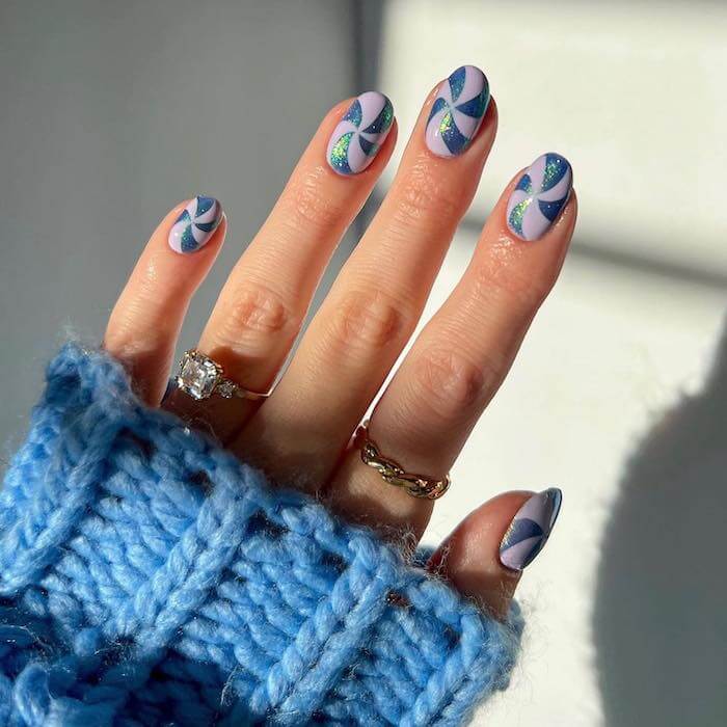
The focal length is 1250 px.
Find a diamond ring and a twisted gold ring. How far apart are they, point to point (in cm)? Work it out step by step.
Diamond ring: at (208, 379), depth ≈ 24.5 cm
Twisted gold ring: at (398, 470), depth ≈ 24.4 cm
Offset across the image ≈ 4.1 cm
Depth offset = 24.5 − 24.4 = 0.1 cm
Straight-line distance = √(offset across the image² + depth offset²) = √(4.1² + 0.1²) = 4.1 cm
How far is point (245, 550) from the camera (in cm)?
22.0
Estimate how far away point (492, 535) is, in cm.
24.0
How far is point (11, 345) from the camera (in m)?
0.297
